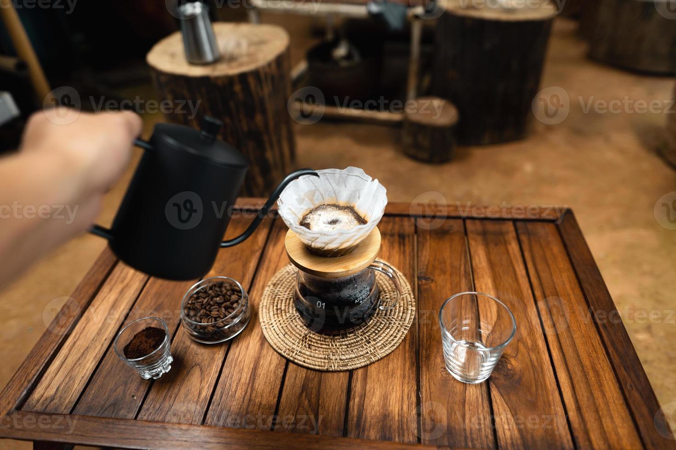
Checking the woven rattan coaster against the black gooseneck kettle, the farther from the camera turns out to be the woven rattan coaster.
The camera sees the empty drinking glass at (474, 334) at a depth of 73.4 cm.
From the image, the width of the empty drinking glass at (474, 334) is estimated at 8.2 cm.
In reality, the white paper coffee filter is 12.6 cm wide.
